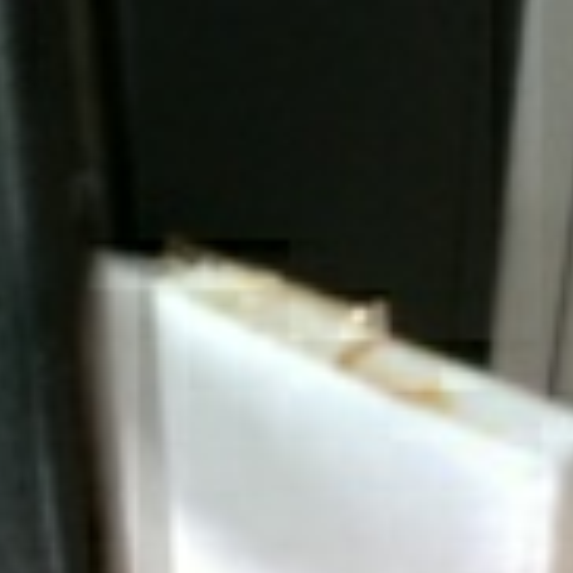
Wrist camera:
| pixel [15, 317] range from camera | 7.3 centimetres |
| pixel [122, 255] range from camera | 7.1 centimetres |
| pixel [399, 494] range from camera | 5.0 centimetres |
